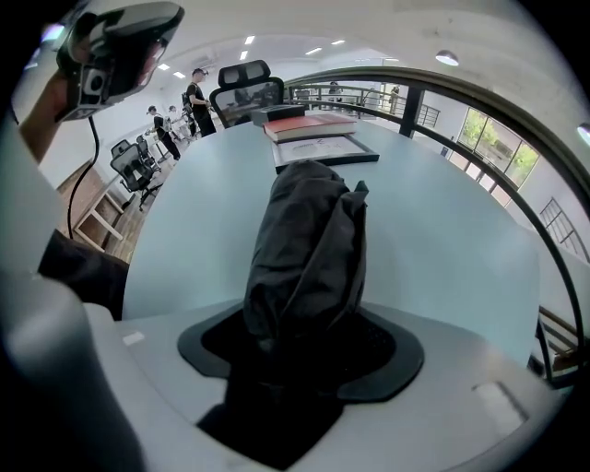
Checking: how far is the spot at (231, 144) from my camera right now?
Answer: 39.1 cm
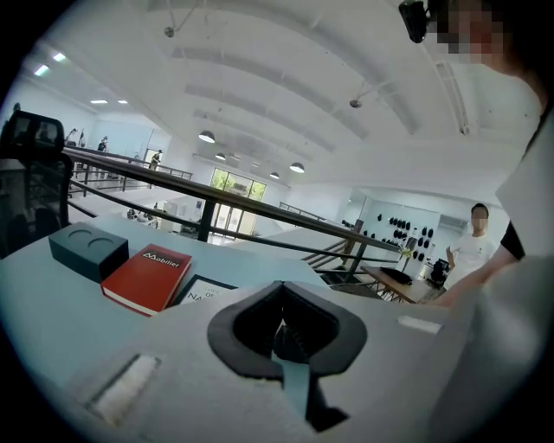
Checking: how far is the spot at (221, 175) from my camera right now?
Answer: 590.3 cm
